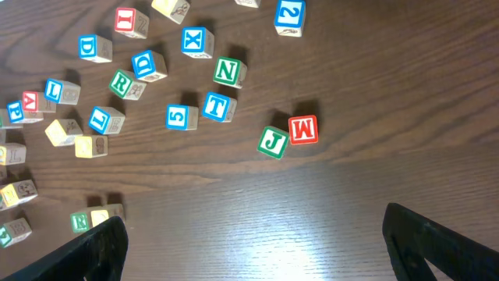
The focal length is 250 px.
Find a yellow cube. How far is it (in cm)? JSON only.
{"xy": [90, 145], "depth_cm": 35.6}
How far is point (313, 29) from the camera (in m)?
0.299
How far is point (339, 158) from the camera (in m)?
0.300
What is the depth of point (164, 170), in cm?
36.2
